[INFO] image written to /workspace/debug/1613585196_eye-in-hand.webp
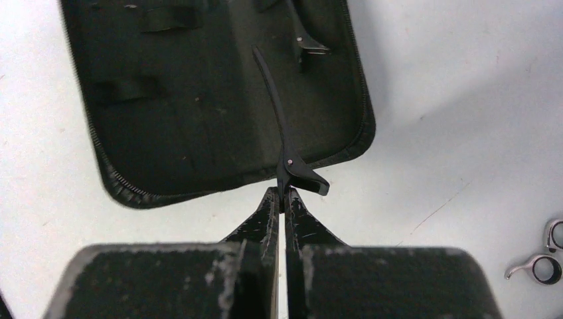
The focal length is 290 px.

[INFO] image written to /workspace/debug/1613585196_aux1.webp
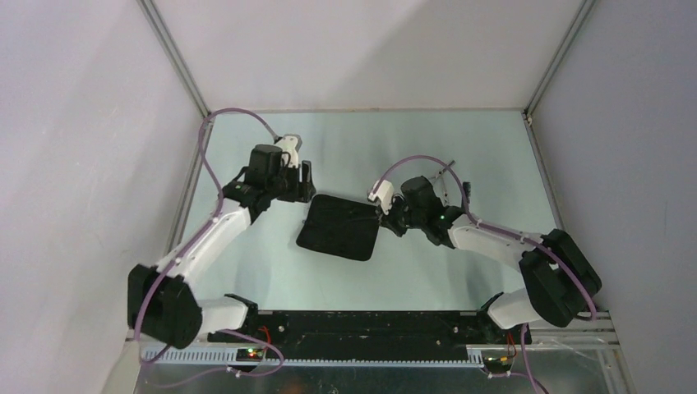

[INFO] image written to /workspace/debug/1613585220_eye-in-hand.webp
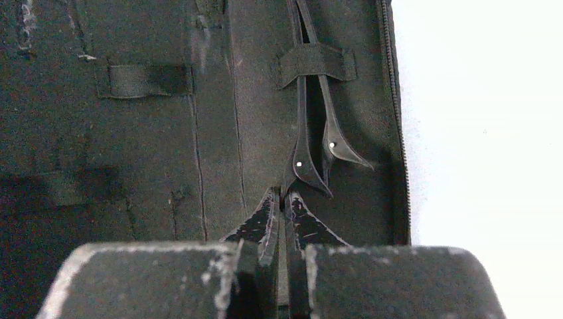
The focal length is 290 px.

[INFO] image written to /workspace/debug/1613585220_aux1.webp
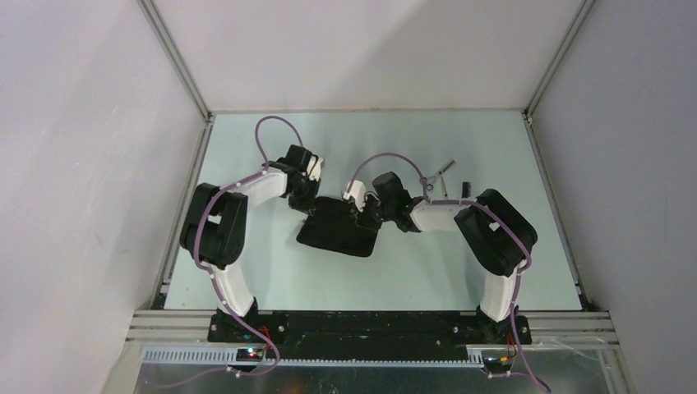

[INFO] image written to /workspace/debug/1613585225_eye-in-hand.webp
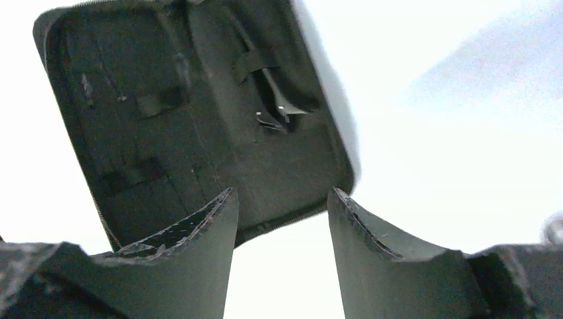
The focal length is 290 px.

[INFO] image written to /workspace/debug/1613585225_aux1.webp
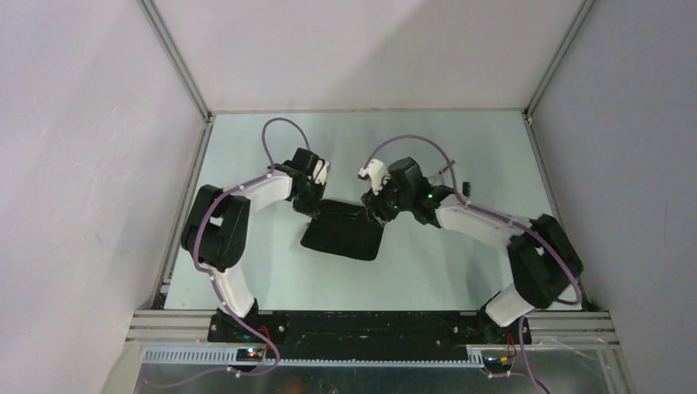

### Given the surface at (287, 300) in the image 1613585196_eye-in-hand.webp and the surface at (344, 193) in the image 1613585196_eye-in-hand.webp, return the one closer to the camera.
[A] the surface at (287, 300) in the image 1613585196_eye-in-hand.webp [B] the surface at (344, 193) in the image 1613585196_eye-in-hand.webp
A

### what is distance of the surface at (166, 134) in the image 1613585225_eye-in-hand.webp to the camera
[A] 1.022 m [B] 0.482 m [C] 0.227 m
C

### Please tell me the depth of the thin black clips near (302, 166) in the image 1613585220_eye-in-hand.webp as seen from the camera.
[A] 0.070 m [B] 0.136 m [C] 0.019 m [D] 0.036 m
B

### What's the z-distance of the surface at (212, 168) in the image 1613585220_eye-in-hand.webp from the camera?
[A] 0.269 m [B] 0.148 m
B

